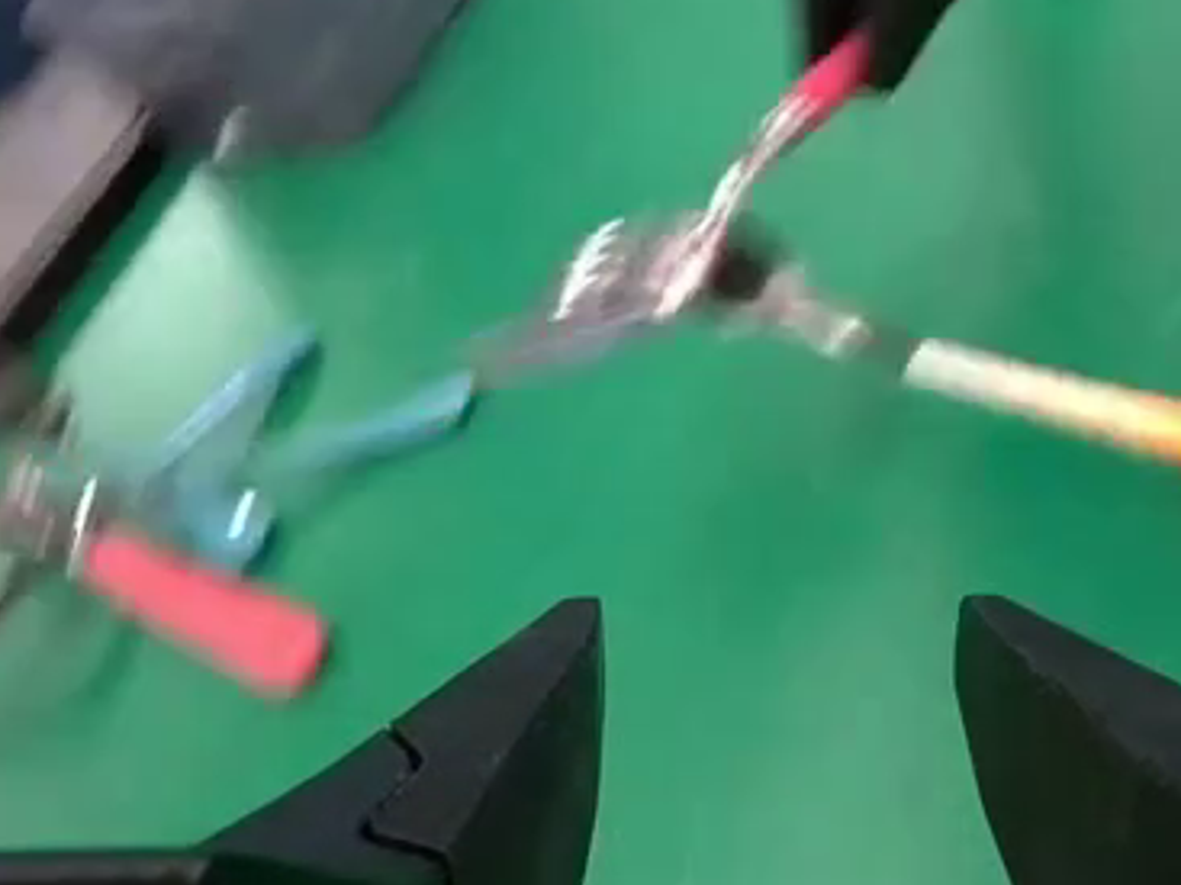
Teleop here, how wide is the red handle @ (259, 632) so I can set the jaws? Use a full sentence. To grasp the red handle @ (259, 632), the gripper must open about 2.3 cm.
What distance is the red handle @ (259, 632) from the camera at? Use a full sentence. The estimated depth of the red handle @ (259, 632) from the camera is 29.0 cm.
